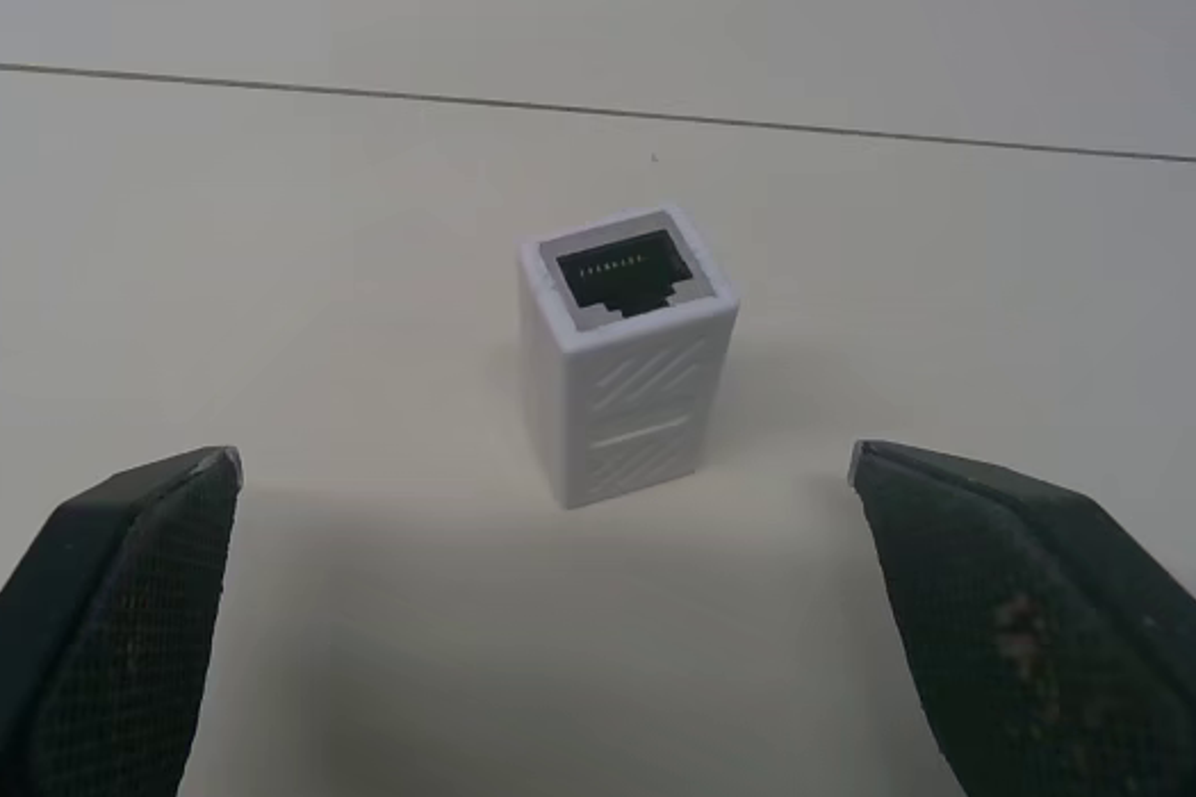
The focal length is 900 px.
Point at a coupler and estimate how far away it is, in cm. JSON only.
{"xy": [634, 363], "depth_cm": 9.2}
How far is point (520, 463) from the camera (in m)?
0.11
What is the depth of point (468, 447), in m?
0.12
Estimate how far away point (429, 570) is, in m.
0.11
